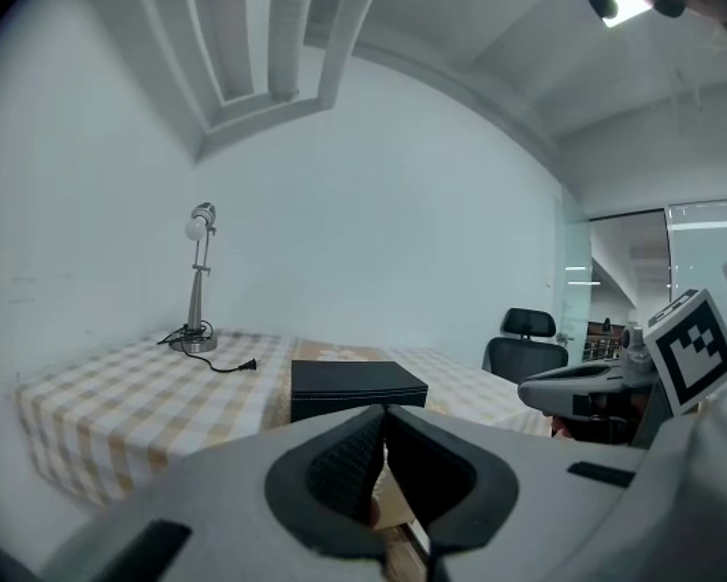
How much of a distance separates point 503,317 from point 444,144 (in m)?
1.123

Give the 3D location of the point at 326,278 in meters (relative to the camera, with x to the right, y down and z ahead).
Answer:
(-0.154, -0.052, 0.857)

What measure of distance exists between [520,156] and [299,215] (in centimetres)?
175.9

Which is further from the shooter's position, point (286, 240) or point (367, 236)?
point (367, 236)

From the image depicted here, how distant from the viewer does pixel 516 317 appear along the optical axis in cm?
112.5

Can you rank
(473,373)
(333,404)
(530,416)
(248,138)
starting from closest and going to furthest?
(333,404)
(530,416)
(473,373)
(248,138)

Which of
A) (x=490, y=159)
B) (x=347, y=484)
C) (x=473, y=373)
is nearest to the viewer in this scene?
(x=347, y=484)

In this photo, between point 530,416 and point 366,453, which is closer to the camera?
point 366,453

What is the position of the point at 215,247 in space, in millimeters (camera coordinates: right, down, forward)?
(-592, -181, 740)

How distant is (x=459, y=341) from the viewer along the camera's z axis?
1.040 meters

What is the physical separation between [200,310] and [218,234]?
34.0cm

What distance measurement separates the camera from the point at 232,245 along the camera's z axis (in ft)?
2.486

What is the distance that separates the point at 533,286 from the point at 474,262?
0.657 metres

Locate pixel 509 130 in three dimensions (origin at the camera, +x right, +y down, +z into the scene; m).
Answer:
(1.163, -1.352, 1.231)

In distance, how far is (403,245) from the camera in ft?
3.116

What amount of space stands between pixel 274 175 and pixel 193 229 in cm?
54.1

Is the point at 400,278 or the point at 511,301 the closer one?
the point at 400,278

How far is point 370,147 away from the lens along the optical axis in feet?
2.986

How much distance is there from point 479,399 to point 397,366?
0.874ft

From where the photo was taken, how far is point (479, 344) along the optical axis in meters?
1.085

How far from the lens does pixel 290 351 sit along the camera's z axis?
68.8cm

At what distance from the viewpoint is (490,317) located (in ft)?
3.638

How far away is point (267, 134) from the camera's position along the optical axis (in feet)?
2.577
